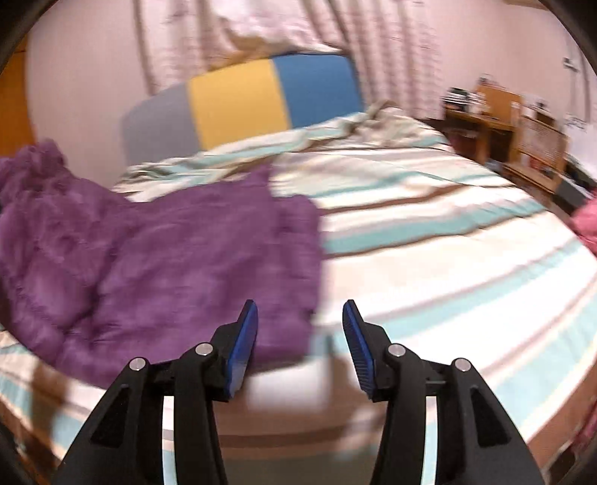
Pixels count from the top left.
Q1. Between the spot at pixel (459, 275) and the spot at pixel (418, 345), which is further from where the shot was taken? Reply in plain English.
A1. In terms of distance to the camera, between the spot at pixel (418, 345) and the spot at pixel (459, 275) the larger belongs to the spot at pixel (459, 275).

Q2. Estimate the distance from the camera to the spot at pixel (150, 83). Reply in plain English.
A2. Along the camera's viewing axis, the spot at pixel (150, 83) is 33.9 in out.

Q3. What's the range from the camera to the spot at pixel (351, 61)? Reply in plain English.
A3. The distance between the camera and the spot at pixel (351, 61) comes out to 35.2 in.

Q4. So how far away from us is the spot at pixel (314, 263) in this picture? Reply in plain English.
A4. In camera coordinates, the spot at pixel (314, 263) has a depth of 7.0 in.

